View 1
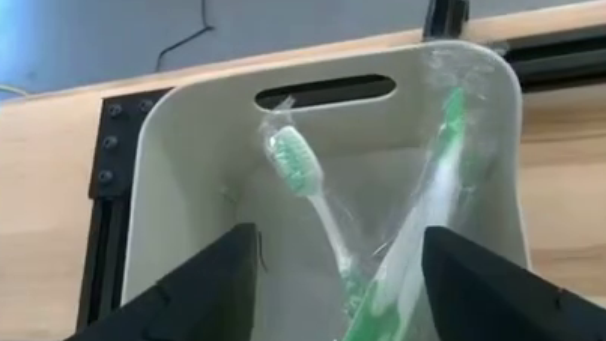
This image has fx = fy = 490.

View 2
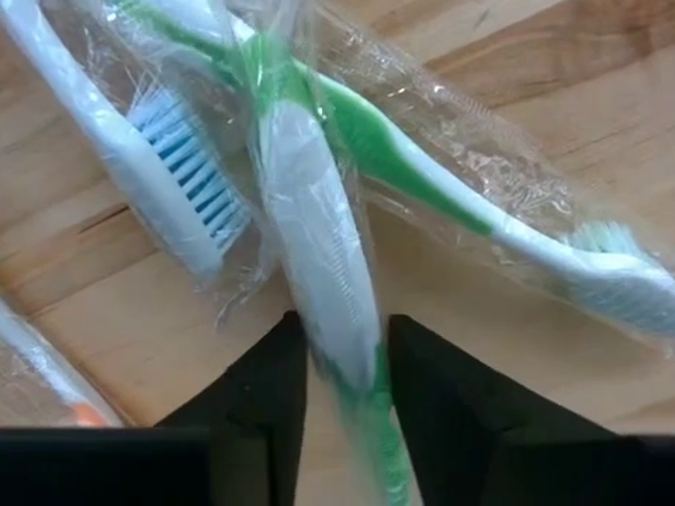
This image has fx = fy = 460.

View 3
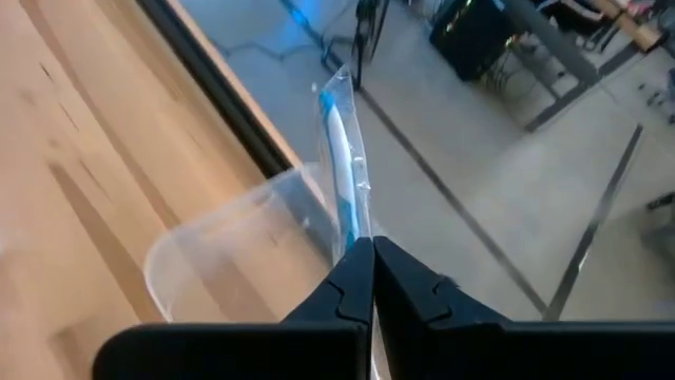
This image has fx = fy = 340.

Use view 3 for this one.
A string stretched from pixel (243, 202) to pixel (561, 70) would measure 318.1 centimetres.
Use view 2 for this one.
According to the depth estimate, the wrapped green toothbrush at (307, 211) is 7.6 centimetres from the camera.
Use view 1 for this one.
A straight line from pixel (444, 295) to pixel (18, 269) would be 27.1 centimetres long.
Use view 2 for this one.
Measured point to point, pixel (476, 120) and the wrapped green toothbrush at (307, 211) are 3.2 centimetres apart.
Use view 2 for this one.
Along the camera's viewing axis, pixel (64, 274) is 8.8 centimetres out.
